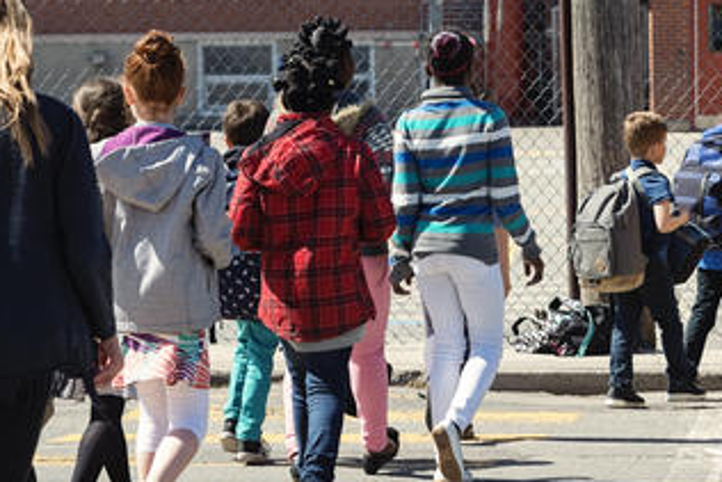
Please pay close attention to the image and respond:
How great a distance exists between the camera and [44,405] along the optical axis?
19.1 ft

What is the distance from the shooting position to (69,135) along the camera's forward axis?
5.80 metres

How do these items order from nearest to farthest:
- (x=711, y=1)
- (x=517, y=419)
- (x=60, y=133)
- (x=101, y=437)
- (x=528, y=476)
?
(x=60, y=133), (x=101, y=437), (x=528, y=476), (x=517, y=419), (x=711, y=1)

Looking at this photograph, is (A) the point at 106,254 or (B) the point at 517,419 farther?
(B) the point at 517,419

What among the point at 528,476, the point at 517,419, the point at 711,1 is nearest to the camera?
the point at 528,476

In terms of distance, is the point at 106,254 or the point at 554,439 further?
the point at 554,439

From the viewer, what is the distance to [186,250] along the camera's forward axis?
7961mm

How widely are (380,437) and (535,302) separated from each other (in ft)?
20.8

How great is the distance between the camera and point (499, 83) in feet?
106

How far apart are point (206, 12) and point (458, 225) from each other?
2917 cm

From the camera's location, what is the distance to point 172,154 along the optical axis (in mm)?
7936

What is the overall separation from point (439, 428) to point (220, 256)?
5.48 feet

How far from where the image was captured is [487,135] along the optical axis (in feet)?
30.7

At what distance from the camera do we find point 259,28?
1501 inches

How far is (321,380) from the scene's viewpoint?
27.4 feet

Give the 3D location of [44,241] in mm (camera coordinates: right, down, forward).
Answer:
(-790, -1, 5720)

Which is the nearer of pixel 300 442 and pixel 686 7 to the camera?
pixel 300 442

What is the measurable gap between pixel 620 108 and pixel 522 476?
3782mm

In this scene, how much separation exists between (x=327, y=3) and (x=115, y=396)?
28.6 meters

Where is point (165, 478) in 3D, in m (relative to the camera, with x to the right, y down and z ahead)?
(-0.67, 0.82, 7.86)

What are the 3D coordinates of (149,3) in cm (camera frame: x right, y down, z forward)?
(-355, -400, 3828)

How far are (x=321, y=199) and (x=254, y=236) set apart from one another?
0.94 feet

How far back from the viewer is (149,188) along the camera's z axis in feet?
26.0
